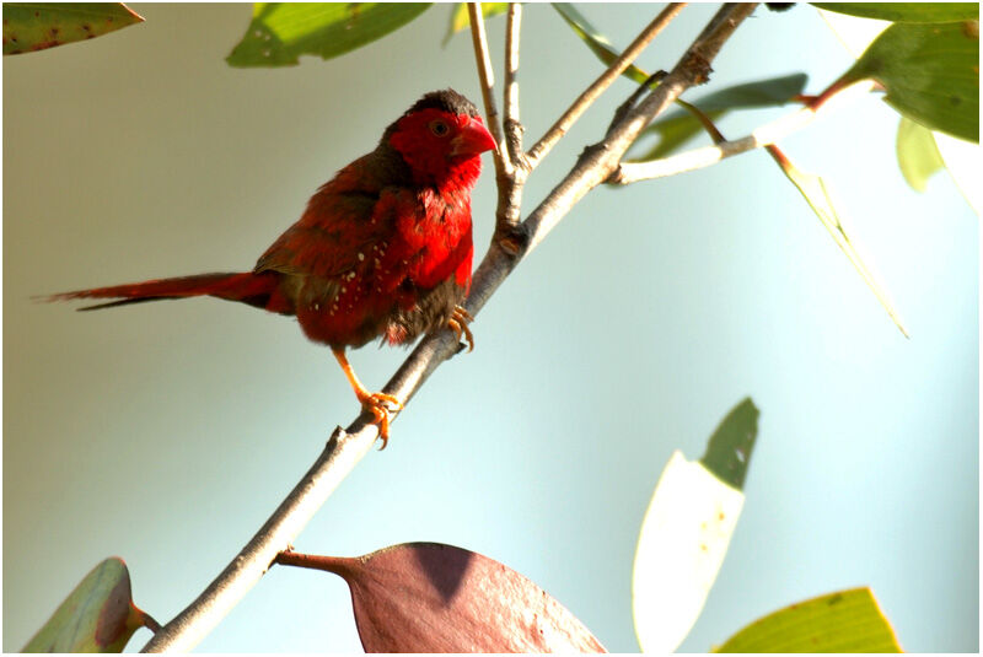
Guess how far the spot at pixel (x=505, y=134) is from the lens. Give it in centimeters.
approximately 36.9 cm
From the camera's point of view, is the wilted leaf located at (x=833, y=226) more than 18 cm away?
yes
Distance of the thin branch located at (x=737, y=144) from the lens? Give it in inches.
approximately 14.8 in
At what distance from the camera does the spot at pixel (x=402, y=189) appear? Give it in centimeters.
approximately 39.8 cm
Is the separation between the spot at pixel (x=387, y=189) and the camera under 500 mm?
yes
